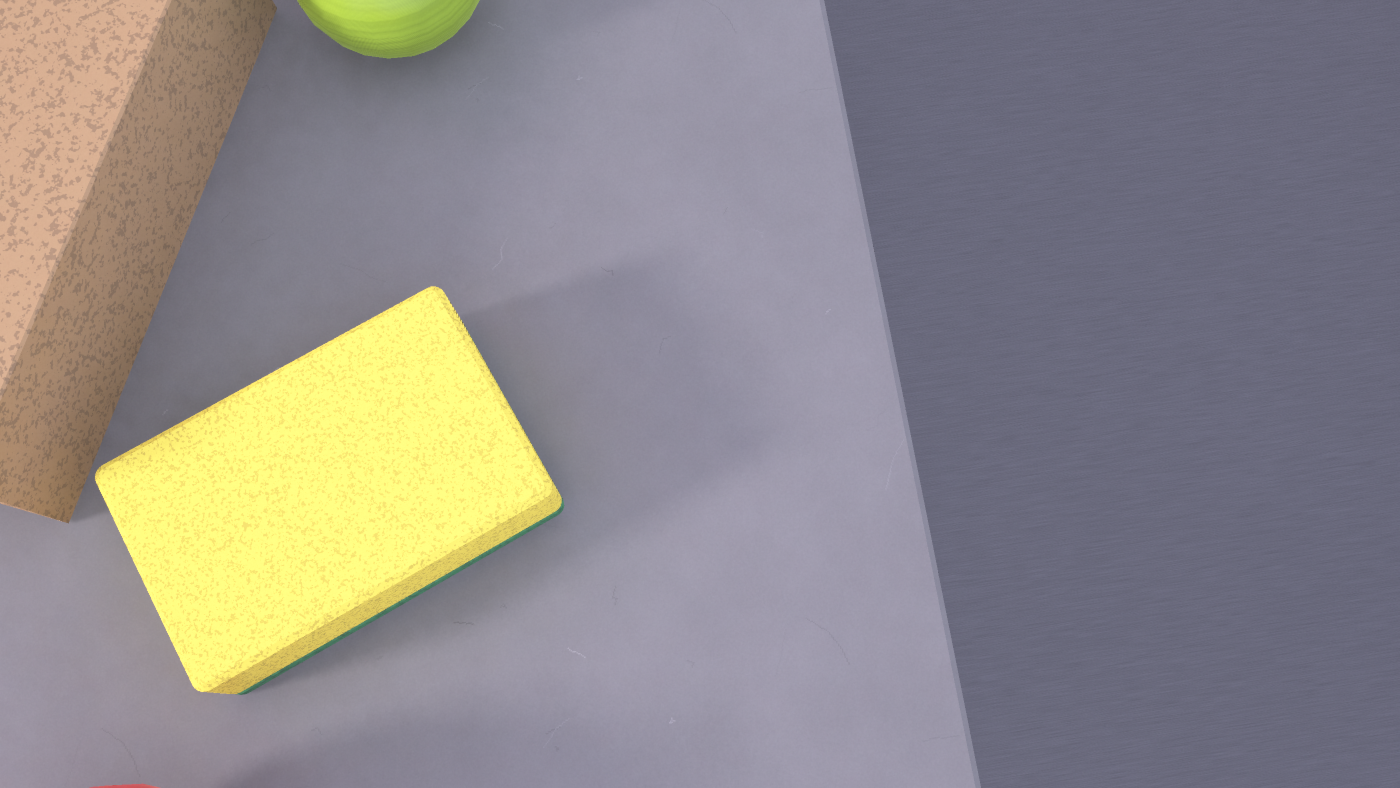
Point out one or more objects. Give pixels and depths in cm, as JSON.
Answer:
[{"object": "sponge", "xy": [326, 495], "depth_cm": 37.4}]

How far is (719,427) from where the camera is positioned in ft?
1.351

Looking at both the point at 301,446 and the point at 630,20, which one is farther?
the point at 630,20

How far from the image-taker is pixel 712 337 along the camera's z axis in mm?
419

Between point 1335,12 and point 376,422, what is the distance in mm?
1099

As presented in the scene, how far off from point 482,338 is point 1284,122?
0.964 m

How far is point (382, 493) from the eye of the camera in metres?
0.374

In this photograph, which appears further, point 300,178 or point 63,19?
point 300,178

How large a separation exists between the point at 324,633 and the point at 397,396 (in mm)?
71

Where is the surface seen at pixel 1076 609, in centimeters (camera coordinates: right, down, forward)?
(30.2, 17.3, 105.2)

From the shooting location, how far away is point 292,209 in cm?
43.2

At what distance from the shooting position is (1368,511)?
1.068 metres

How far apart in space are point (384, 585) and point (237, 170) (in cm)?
15.9

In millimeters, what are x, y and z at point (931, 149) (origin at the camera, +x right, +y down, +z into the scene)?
(203, -215, 1153)

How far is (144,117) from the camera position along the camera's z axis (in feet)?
1.270

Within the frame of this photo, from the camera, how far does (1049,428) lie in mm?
1089

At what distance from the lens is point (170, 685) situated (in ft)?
1.294
